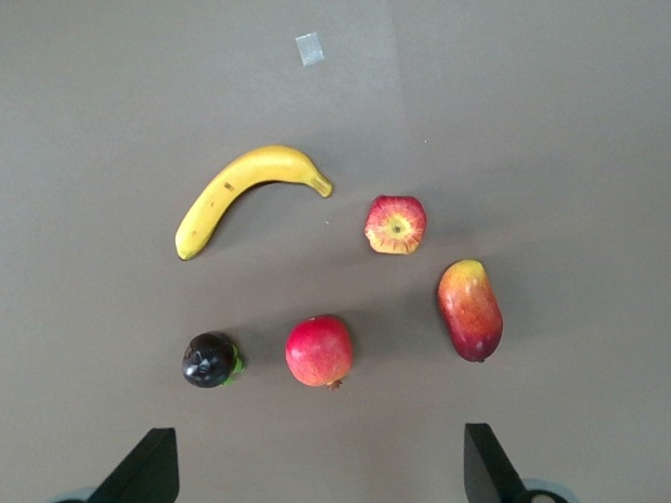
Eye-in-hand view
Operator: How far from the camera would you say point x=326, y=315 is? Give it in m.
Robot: 0.588 m.
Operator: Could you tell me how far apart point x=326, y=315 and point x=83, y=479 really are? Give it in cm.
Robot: 40.1 cm.
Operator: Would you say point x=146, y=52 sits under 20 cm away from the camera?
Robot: Nope.
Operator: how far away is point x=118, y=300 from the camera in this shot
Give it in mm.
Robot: 593 mm.
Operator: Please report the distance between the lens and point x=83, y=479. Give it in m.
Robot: 0.653 m.
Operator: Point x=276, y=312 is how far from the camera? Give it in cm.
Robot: 59.2 cm.
